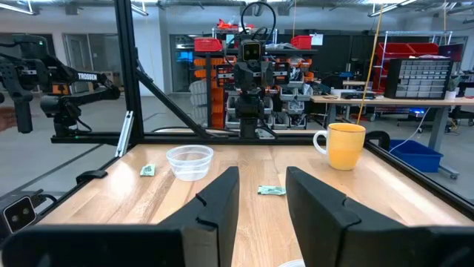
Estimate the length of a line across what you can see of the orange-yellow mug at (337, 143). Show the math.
Real size ≈ 11.3 cm
Opposite edges: (334, 167), (341, 123)
Size in the image = √((341 - 334)² + (167 - 123)²) = 45 px
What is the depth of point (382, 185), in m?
0.505
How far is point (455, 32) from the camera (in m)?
4.407
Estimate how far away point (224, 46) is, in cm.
246.2
